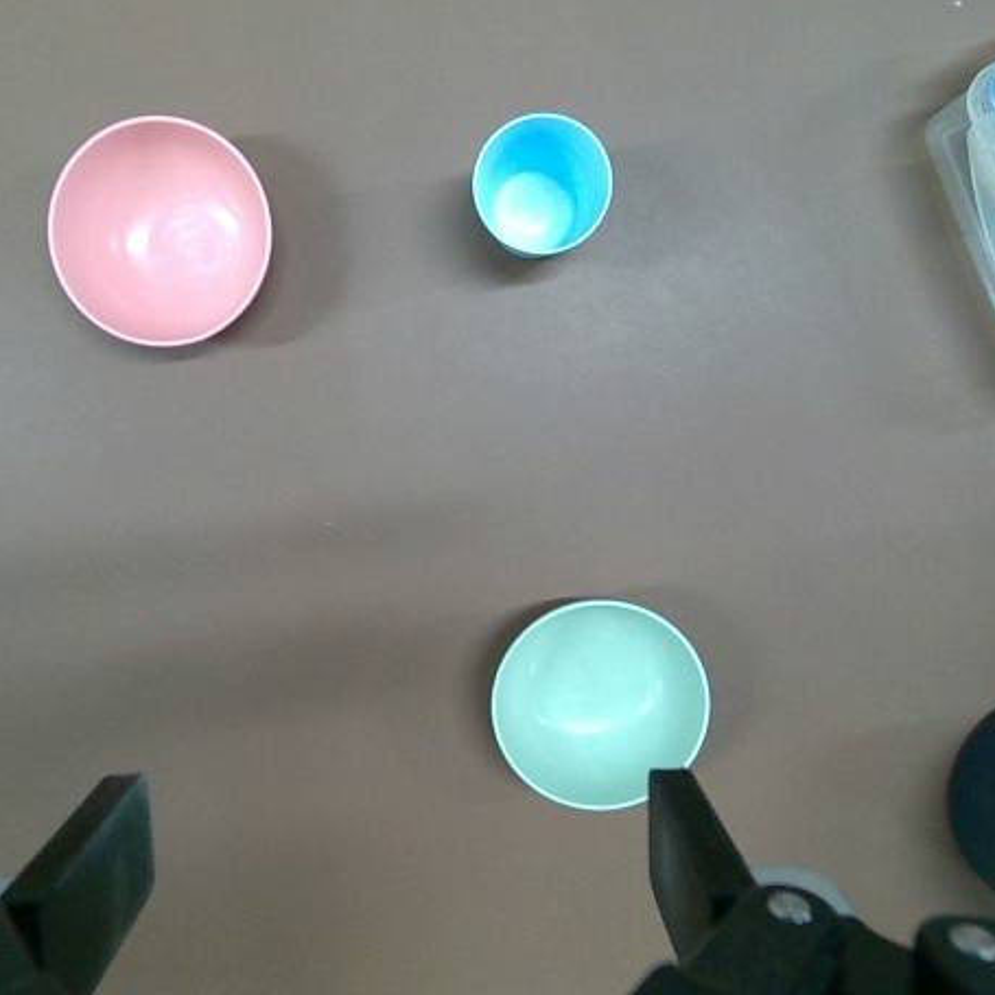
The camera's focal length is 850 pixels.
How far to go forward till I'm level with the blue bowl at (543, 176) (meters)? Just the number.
0.395

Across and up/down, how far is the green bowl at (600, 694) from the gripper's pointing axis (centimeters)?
11.1 to the right and 13.6 down

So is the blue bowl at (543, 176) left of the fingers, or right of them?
right

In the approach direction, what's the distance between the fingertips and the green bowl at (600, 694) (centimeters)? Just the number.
39.4

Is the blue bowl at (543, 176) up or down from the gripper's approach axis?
up

